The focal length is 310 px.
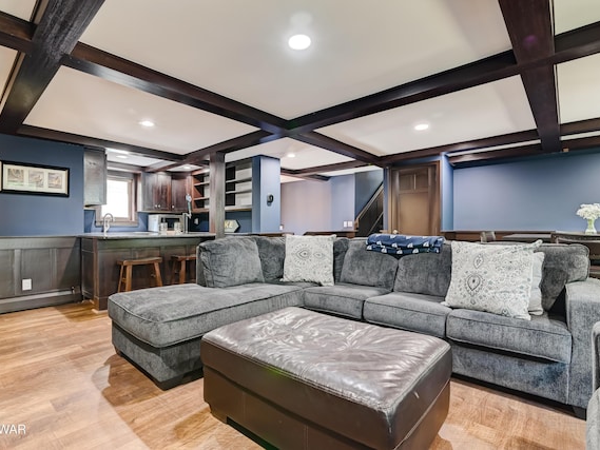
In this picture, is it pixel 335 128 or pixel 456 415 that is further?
pixel 335 128

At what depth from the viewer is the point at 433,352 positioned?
1.44 m

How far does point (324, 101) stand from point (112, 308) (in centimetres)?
277

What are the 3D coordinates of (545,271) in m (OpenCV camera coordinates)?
(1.66, 0.32, 2.21)

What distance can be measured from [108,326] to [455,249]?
134 inches

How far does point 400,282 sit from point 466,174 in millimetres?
4456

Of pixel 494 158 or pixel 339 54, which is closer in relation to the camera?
pixel 339 54

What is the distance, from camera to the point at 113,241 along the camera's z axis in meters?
3.87

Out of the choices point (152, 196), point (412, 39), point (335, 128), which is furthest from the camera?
point (152, 196)

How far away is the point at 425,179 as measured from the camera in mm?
6050

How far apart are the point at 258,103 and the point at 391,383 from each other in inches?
119

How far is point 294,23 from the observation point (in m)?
2.03

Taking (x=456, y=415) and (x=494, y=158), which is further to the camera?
(x=494, y=158)

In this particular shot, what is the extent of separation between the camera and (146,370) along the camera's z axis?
6.72 ft

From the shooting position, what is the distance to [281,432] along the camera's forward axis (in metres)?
1.33

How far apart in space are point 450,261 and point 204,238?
11.8ft

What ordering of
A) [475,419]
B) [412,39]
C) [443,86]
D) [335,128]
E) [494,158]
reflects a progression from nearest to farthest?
[475,419] < [412,39] < [443,86] < [335,128] < [494,158]

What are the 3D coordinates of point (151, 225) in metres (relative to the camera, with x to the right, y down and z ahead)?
(-3.44, 0.00, 7.03)

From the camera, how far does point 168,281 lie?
4.53 m

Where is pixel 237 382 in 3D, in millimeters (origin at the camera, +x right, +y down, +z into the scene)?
(-297, 744, 1465)

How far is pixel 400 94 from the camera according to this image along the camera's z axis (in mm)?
2977

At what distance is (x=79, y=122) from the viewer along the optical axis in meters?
3.83

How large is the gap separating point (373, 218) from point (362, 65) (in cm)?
575
